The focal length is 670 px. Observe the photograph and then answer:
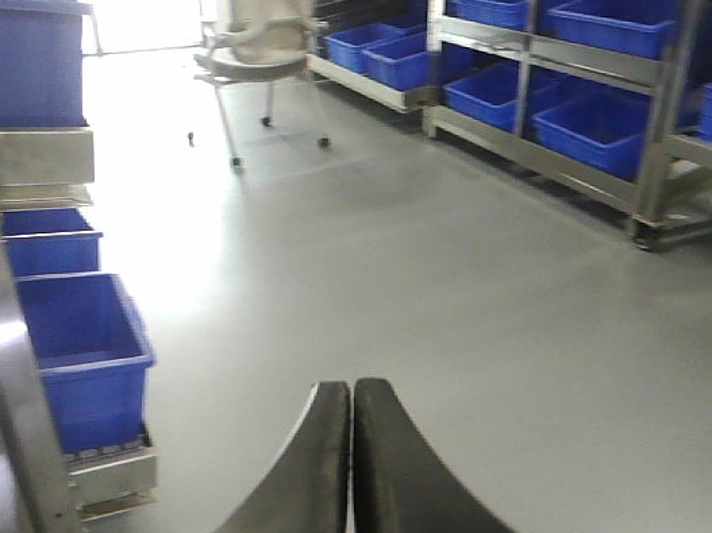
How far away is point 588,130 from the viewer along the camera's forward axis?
275.2cm

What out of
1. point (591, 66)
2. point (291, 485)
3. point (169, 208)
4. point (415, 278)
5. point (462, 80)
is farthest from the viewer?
point (462, 80)

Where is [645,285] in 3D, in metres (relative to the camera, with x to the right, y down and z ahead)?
(0.876, 0.058, 2.058)

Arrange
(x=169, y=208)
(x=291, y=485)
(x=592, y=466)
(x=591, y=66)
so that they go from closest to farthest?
(x=291, y=485) → (x=592, y=466) → (x=591, y=66) → (x=169, y=208)

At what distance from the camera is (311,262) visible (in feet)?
7.335

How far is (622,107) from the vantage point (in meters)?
2.606

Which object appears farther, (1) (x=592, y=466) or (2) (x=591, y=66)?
(2) (x=591, y=66)

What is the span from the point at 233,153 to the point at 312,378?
5.678 feet

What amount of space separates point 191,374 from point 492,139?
184.3 cm

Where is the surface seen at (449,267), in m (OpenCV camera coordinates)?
(0.302, 0.005, 2.185)

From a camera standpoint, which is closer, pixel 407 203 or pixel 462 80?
pixel 407 203

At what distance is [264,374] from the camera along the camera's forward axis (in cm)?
169.2

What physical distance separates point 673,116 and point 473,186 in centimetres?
88.4

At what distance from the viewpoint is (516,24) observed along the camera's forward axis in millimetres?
2692

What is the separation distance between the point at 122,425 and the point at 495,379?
0.890 meters

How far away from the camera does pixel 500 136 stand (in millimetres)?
2926

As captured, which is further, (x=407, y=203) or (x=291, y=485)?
(x=407, y=203)

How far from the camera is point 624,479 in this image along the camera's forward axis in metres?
1.355

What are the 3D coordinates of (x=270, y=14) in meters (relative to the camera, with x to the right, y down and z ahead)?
(-0.375, -1.108, 2.930)

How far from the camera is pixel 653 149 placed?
2.183 meters

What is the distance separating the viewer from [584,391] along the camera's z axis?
5.276 feet

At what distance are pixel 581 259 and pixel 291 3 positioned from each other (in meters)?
1.711

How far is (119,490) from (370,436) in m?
1.185
